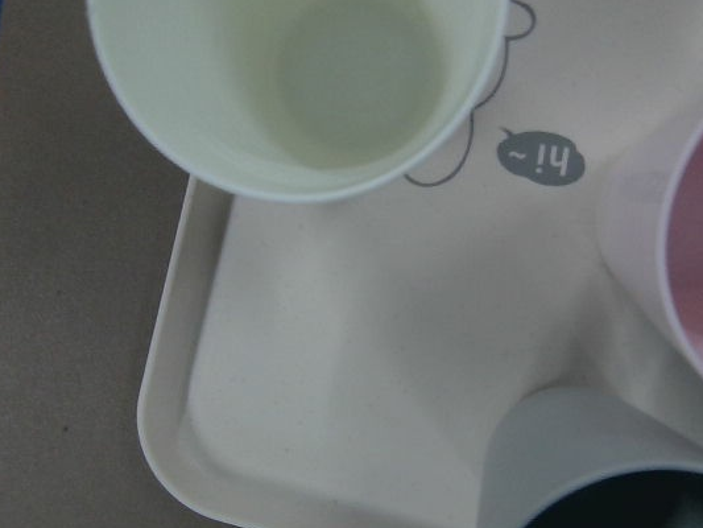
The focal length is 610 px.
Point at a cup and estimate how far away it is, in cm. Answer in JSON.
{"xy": [296, 73], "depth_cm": 19.4}
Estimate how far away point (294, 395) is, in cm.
20.7
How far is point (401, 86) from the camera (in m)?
0.194
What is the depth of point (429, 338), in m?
0.204
